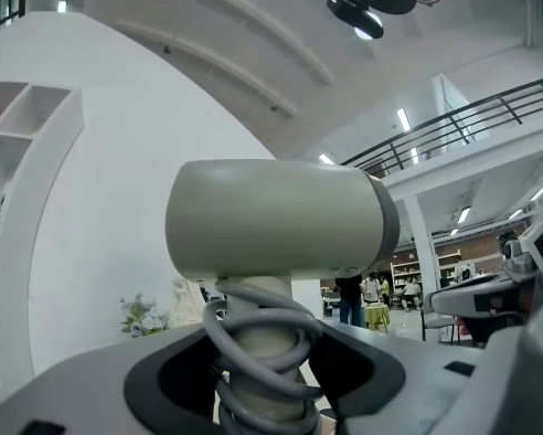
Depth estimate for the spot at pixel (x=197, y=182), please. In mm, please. About 88 mm
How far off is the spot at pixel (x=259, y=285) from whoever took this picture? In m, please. About 0.088 m
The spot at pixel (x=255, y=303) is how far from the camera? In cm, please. About 8.2 cm
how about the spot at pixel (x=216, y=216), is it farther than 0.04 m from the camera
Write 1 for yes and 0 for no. 1
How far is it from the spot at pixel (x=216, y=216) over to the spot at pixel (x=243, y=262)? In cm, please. About 2.8 cm
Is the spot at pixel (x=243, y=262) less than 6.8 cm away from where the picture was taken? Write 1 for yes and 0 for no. 0
